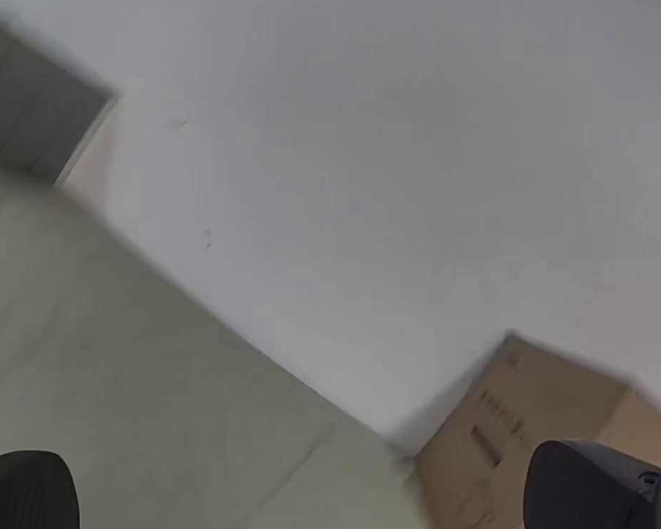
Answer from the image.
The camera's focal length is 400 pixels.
the spot at x=254, y=393 distance to camera	866 millimeters
the spot at x=555, y=427 camera depth	681 millimeters
closest between the spot at x=459, y=9 and the spot at x=101, y=437	the spot at x=101, y=437
direct distance the spot at x=101, y=437–the spot at x=223, y=514	186 millimeters
shallower of the spot at x=223, y=514 and the spot at x=414, y=51	the spot at x=223, y=514
dist the spot at x=124, y=100 to the spot at x=459, y=9	1226 millimeters
the spot at x=124, y=100 depth estimate	1225 millimeters
